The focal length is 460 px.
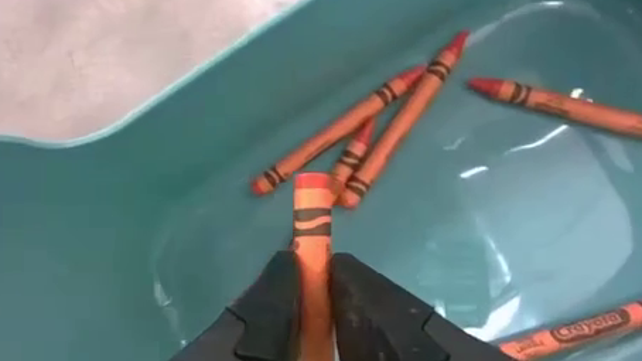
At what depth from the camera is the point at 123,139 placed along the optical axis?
0.143 metres

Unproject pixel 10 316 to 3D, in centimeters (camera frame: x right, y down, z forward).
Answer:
(-8.9, 3.9, 12.1)

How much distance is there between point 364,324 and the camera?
80 mm

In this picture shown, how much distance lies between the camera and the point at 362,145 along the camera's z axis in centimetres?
20.2

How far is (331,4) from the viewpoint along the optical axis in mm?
145

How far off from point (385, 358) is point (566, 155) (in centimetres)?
16.2

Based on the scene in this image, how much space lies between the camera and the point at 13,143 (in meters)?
0.113

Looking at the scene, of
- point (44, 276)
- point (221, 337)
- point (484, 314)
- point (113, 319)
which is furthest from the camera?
point (484, 314)

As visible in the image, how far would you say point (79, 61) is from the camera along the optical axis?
1126mm

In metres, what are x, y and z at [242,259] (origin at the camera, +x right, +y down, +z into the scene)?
(-0.036, 0.036, 0.203)

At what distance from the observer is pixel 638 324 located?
0.190m

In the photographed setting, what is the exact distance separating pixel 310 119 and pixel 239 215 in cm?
5.4

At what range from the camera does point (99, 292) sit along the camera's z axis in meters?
0.160

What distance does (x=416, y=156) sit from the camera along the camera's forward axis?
0.203m

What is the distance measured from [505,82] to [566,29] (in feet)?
0.104

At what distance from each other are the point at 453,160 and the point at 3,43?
54.48 inches

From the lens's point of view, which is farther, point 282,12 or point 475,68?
point 475,68

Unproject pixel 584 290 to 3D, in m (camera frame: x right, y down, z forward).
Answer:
(0.106, 0.045, 0.195)

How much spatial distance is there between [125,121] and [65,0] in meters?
1.272

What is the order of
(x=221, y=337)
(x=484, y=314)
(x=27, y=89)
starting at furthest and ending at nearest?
1. (x=27, y=89)
2. (x=484, y=314)
3. (x=221, y=337)

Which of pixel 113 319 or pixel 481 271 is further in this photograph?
pixel 481 271

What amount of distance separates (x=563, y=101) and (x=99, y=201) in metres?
0.186

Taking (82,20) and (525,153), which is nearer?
(525,153)
